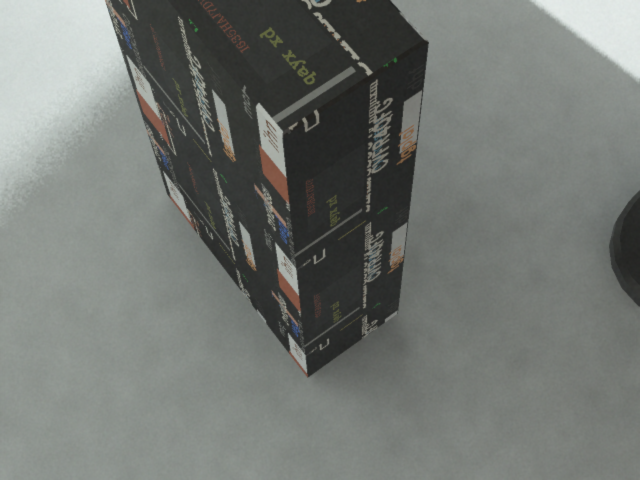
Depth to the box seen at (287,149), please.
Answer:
It's 246 mm away.
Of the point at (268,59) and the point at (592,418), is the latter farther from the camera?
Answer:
Yes
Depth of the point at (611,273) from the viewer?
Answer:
The point at (611,273) sits about 407 mm away.
